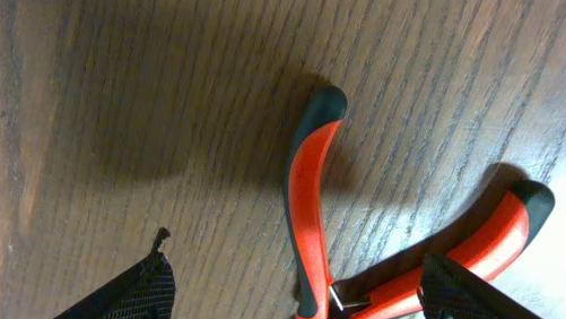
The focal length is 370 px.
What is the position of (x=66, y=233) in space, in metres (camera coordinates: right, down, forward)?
(-0.087, 0.030, 0.150)

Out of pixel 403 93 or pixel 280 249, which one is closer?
pixel 403 93

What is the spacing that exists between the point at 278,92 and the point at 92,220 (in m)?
0.090

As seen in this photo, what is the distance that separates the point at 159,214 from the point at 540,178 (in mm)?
132

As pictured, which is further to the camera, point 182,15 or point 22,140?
point 22,140

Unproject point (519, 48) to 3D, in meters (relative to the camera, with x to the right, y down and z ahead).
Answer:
(0.070, -0.033, 0.105)

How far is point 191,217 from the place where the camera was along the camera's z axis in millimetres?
138

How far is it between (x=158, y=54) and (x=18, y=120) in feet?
0.210

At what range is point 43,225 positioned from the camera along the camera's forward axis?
0.151 metres

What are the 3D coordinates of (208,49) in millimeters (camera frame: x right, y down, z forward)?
(-24, -36, 120)

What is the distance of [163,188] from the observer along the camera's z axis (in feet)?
0.449

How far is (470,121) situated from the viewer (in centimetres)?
11.2

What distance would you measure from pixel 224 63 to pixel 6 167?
100 millimetres

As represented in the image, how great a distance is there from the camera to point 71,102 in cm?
13.4

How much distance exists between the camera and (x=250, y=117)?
0.405ft

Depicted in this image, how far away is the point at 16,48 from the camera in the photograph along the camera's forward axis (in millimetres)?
133

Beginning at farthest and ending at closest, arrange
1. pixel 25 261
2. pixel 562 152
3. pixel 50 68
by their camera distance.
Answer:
pixel 25 261, pixel 50 68, pixel 562 152

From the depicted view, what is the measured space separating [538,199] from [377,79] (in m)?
0.061

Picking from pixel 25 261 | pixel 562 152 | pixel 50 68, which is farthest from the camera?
pixel 25 261

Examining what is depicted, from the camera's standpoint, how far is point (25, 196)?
0.488ft

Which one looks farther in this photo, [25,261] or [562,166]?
[25,261]

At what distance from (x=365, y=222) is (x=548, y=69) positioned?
0.073m

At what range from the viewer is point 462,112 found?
112 millimetres
